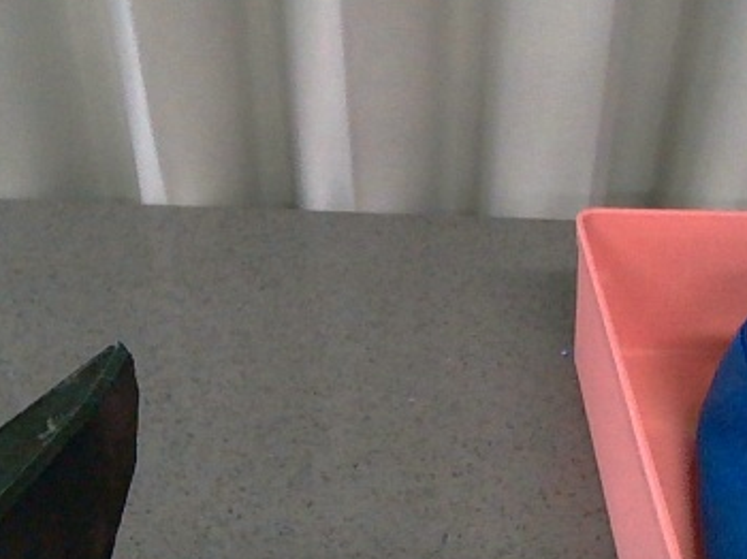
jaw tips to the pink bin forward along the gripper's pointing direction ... 20.7 centimeters
